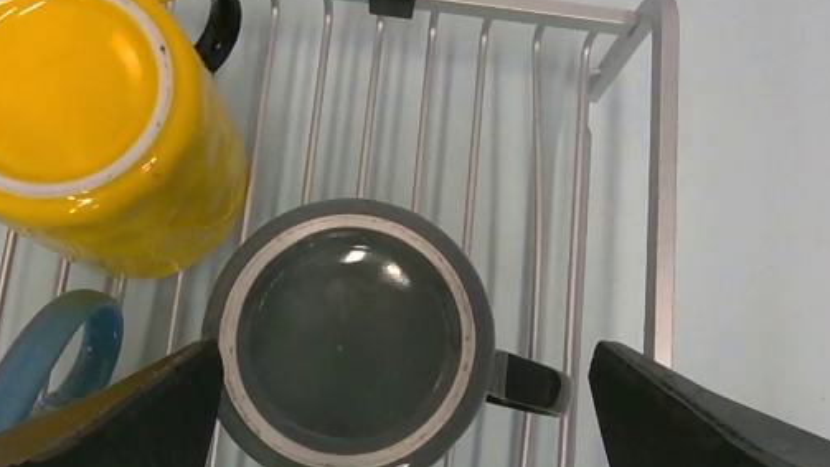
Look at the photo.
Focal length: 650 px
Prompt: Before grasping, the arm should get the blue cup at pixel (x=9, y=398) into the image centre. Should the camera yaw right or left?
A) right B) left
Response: B) left

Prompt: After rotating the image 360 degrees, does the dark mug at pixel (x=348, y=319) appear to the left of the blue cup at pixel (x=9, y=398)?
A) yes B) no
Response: B) no

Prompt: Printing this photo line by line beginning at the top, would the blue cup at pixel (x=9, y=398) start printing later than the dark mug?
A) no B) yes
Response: B) yes

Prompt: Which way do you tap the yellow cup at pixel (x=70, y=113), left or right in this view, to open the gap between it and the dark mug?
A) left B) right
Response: A) left

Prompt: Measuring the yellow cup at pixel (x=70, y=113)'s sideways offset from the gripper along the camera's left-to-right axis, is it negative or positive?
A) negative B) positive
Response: A) negative

